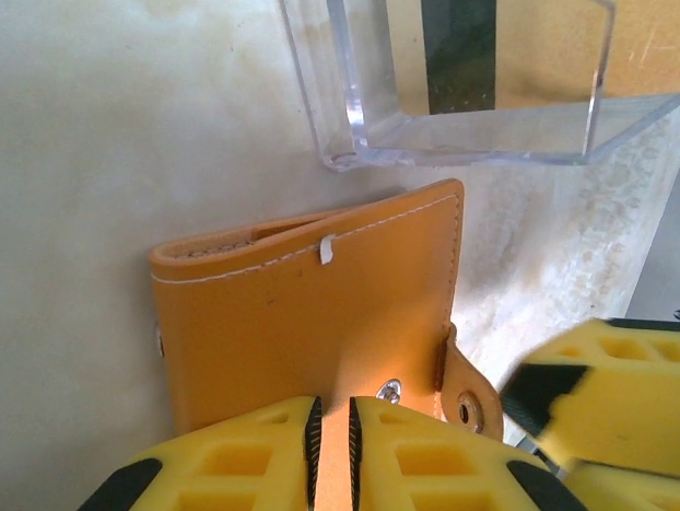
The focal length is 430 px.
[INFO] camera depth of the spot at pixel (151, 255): 67 mm
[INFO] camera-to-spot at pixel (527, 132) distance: 85 mm
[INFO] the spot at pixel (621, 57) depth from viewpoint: 73 mm
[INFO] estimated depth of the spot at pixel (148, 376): 78 mm
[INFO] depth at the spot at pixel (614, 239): 320 mm
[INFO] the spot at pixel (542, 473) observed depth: 61 mm
